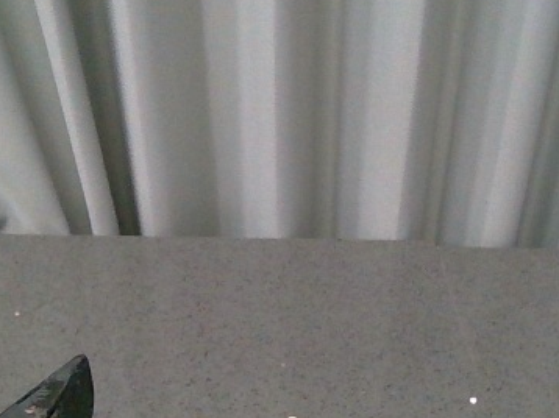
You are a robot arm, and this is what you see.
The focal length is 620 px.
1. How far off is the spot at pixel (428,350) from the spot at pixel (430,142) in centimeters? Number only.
23.4
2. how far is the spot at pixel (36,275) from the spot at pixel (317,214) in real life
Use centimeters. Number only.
30.9
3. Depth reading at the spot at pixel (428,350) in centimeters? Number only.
52.0
